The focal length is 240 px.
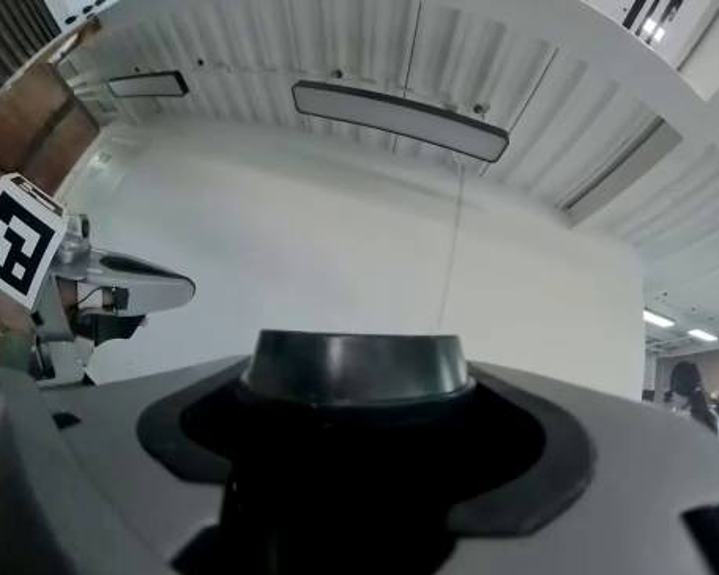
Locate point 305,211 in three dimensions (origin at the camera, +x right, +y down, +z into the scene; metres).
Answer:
(-0.365, -0.496, 1.502)

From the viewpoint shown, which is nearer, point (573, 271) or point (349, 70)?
point (349, 70)

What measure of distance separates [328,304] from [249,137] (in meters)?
1.59

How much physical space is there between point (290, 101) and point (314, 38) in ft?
1.90

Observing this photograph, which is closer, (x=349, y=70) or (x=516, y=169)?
(x=349, y=70)

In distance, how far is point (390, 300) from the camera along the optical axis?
1372 mm

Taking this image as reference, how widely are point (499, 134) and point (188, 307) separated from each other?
2.01m

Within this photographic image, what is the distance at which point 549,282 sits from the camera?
1401 millimetres

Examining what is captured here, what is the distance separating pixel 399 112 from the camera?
3.177 ft

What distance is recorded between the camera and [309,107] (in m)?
1.09

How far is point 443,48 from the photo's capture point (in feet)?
2.69

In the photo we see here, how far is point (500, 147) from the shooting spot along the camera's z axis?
95.1 cm

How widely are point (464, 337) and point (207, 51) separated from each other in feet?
8.89

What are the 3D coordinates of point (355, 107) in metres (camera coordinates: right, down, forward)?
(-0.024, -0.923, 1.016)

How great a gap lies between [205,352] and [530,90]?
7.810 feet

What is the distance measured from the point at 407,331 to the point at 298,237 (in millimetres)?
873

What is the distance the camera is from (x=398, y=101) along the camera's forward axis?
3.059ft

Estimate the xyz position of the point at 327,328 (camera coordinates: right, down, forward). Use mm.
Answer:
(-179, 230, 1328)

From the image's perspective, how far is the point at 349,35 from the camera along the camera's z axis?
88.2 centimetres

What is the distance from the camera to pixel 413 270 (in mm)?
1416
